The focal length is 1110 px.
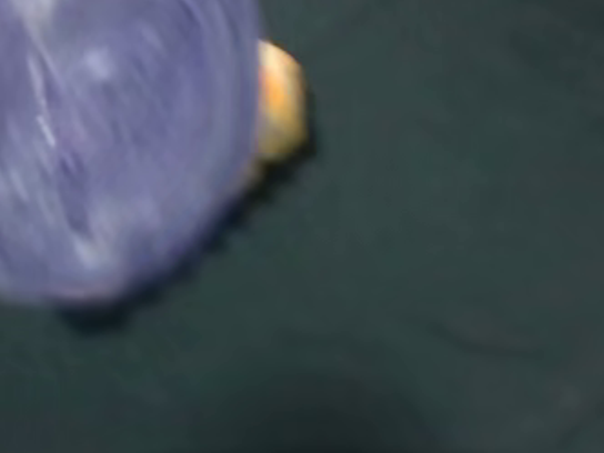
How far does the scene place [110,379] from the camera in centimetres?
48.5

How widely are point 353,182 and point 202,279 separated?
7.9 cm

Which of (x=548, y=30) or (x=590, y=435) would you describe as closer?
(x=590, y=435)

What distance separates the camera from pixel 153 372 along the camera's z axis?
1.582ft

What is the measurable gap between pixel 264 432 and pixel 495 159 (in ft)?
0.498

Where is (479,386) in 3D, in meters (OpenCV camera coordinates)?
(0.072, 0.065, 0.459)

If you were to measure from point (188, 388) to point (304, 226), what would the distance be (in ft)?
0.286

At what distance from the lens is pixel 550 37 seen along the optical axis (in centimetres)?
49.3

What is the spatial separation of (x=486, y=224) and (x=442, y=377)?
0.067m

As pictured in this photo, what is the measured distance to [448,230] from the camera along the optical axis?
0.477 meters

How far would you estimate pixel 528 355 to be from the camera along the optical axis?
0.459 meters

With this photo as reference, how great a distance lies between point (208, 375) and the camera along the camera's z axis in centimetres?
47.7

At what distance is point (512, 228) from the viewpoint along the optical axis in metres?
0.474

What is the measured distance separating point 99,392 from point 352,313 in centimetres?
11.7

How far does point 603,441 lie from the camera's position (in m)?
0.447

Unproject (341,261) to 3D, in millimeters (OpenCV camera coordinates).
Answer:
(17, 15, 481)

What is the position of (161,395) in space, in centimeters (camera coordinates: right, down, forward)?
(-6.1, 7.4, 47.9)

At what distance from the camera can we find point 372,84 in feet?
1.640
